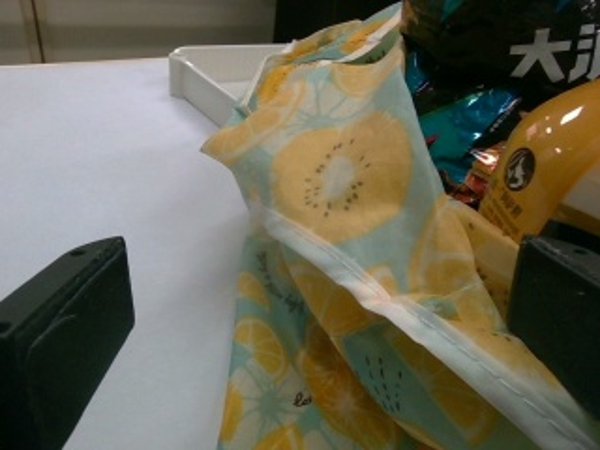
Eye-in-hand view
If I'm looking through this camera, how far away is point (49, 19)?
=> 124.6 centimeters
Which one is deeper in the image, point (584, 293) or point (34, 30)?
=> Point (34, 30)
Is point (27, 242) nearer the camera than point (60, 34) is? Return a boolean.
=> True
Is point (452, 109) more remote from the camera than point (246, 413)? Return a boolean.
=> True
Next, the distance between point (49, 19) and point (246, 413).
=> 152.7 centimeters
